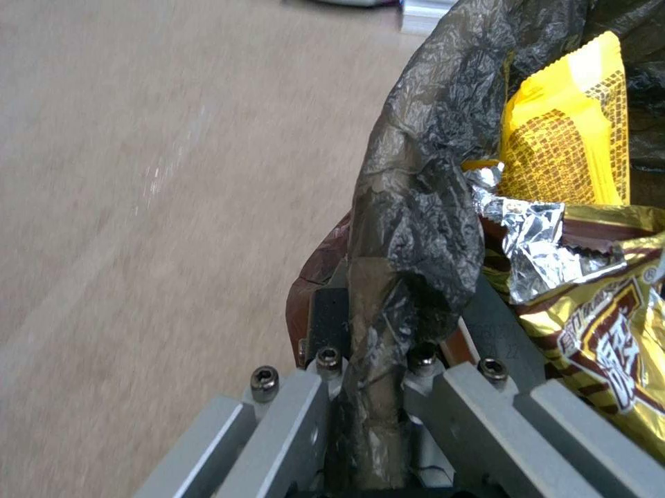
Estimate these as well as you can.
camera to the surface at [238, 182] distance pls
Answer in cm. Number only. 59.4
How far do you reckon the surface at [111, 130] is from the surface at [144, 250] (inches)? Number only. 10.3
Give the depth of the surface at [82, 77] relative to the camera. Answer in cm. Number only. 73.0
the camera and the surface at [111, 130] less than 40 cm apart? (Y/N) N.
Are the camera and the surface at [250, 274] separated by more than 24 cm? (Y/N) Y.
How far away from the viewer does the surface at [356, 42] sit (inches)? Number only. 34.6
